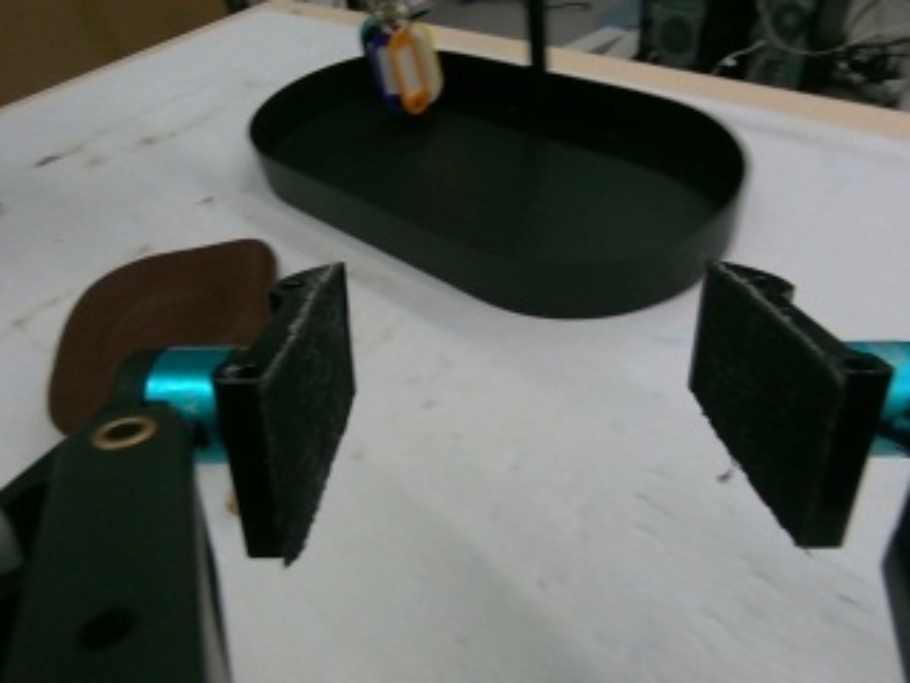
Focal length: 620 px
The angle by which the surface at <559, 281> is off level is 88°.
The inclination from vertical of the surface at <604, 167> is 89°.
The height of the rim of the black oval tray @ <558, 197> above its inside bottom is 2.8cm.
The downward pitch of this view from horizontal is 44°.
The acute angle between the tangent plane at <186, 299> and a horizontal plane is 2°.
